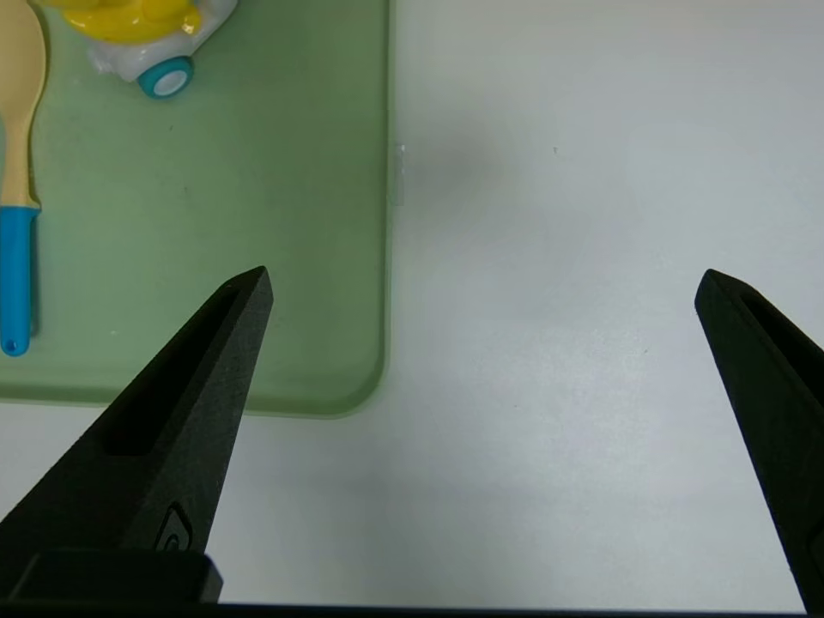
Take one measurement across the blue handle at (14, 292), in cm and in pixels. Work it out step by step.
Physical span: about 7.7 cm
Edge pixels: (11, 355), (19, 207)
Apparent span = sqrt((19 - 11)^2 + (355 - 207)^2) = 148 px
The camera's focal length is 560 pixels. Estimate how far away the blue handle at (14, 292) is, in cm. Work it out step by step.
Depth = focal length * physical span / apparent span = 560 * 7.7 / 148 = 29.1 cm
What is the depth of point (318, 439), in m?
0.304
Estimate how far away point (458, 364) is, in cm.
29.3
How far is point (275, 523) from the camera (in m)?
0.313
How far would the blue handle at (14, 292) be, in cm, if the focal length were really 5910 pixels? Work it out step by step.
Depth = focal length * physical span / apparent span = 5910 * 7.7 / 148 = 307.5 cm
